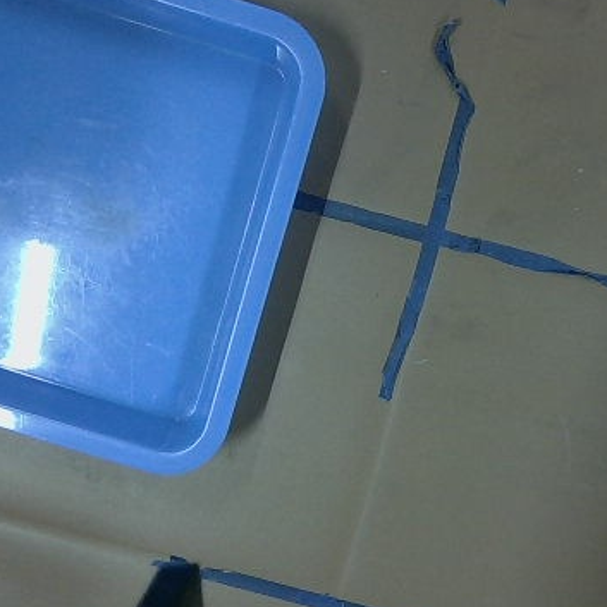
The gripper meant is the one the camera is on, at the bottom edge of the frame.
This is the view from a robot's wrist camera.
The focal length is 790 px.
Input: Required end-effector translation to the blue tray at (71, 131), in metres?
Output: Left: 0.191 meters, up: 0.121 meters, forward: 0.307 meters.
